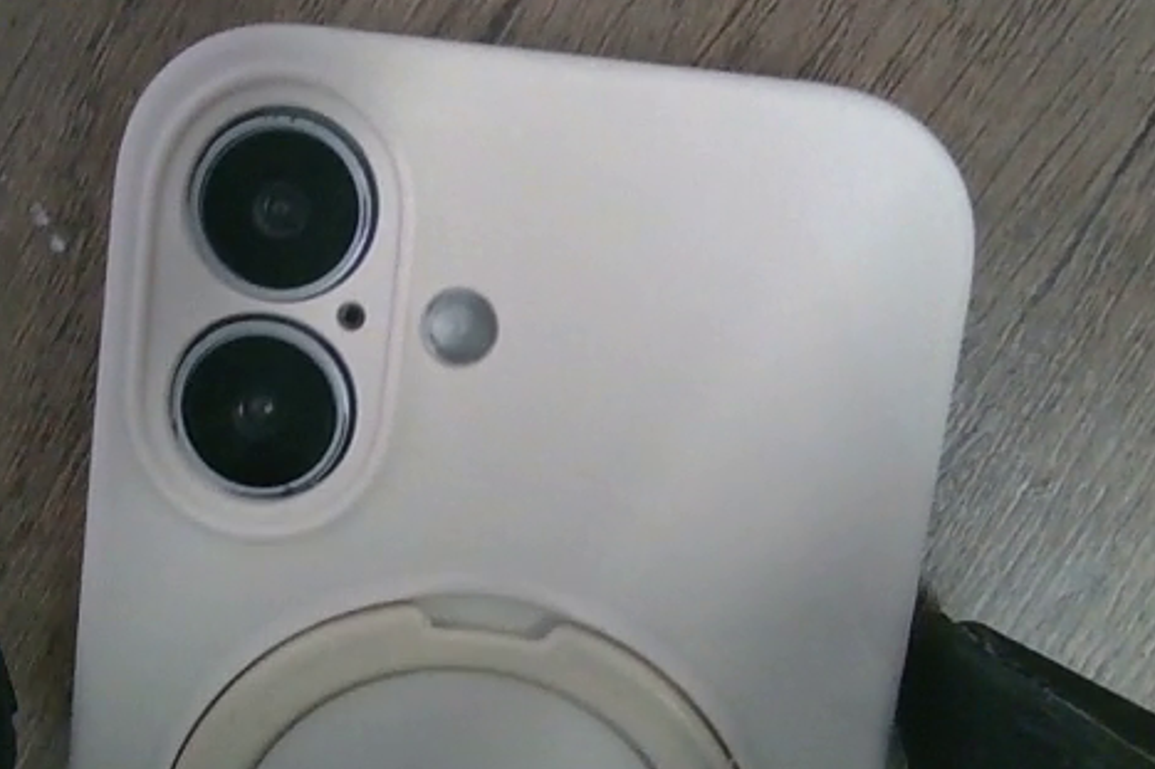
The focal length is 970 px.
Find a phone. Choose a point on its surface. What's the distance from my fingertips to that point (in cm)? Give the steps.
Where the fingertips would meet: pixel (458, 685), depth ~ 9.5 cm
Phone: pixel (528, 374), depth ~ 8.4 cm
Forward = object depth - fingertip depth = 8.4 - 9.5 = -1.1 cm
Right of the fingertips ~ 0.6 cm
Down from the fingertips ~ -3.1 cm
Total distance = sqrt(forward**2 + right**2 + down**2) = sqrt((-1.1)**2 + 0.6**2 + (-3.1)**2) = 3.3 cm
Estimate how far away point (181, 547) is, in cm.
8.7
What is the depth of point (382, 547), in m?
0.09
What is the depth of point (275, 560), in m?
0.09
